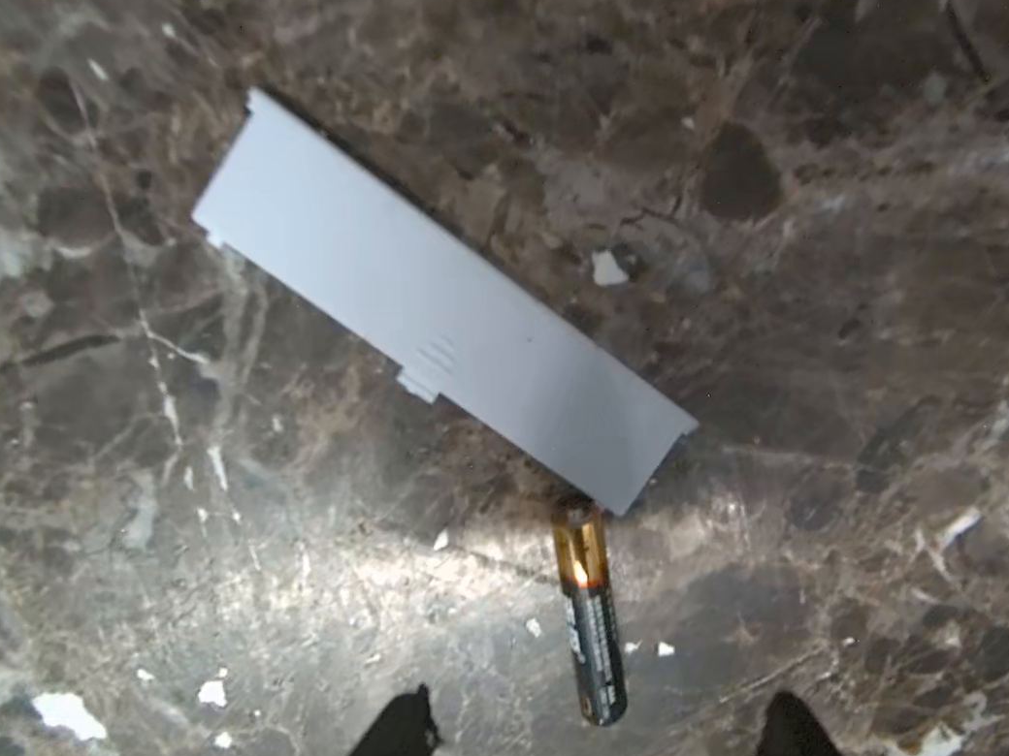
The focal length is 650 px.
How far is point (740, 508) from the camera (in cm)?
14.0
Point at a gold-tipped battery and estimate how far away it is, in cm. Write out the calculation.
Pixel: (573, 519)
Edge pixels: (576, 499), (604, 725)
Apparent size = sqrt((604 - 576)^2 + (725 - 499)^2) = 228 px
Real size: about 4.6 cm
Distance = focal length * real size / apparent size = 650 * 4.6 / 228 = 13.1 cm
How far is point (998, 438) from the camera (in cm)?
14.3
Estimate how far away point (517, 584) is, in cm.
13.8
